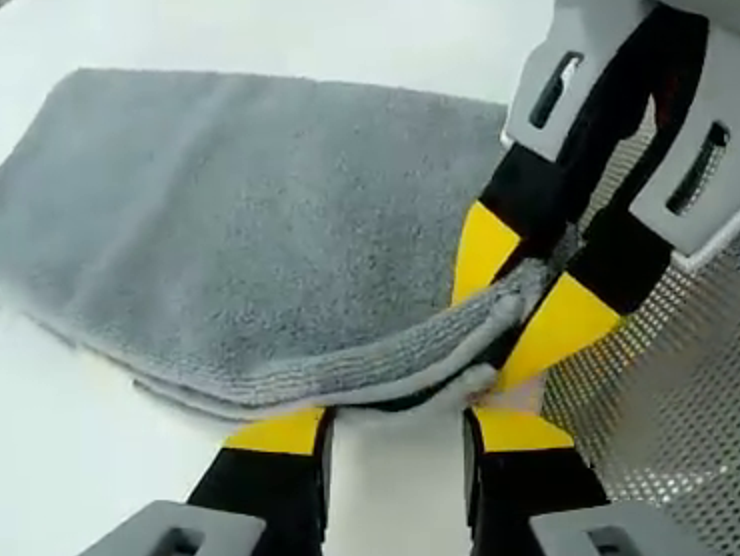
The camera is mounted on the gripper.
* **camera-to-pixel column 393, row 313 distance:** 152 mm
* **distance from camera to pixel column 181, row 387:** 142 mm
* **closer: pixel column 481, row 429 or pixel column 349, row 493:** pixel column 481, row 429
* **pixel column 181, row 387 / pixel column 455, row 105 distance:** 188 mm
* **distance between pixel column 349, row 493 and pixel column 393, row 313:** 67 mm
* **pixel column 163, row 171–pixel column 177, row 323 distance:** 91 mm
